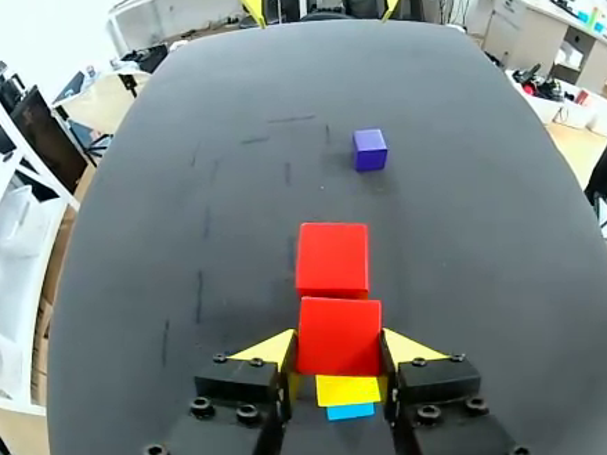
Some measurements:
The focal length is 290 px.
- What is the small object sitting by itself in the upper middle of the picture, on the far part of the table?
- It is a purple cube.
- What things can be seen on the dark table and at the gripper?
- There are red cubes, a purple cube, and yellow and blue pieces by the gripper's jaws.
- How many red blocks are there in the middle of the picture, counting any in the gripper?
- There are two red blocks.
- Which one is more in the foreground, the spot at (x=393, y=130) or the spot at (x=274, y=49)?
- The spot at (x=393, y=130)
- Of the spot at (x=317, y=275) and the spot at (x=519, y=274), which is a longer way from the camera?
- The spot at (x=519, y=274)
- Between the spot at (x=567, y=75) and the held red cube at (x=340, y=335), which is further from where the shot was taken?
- The spot at (x=567, y=75)
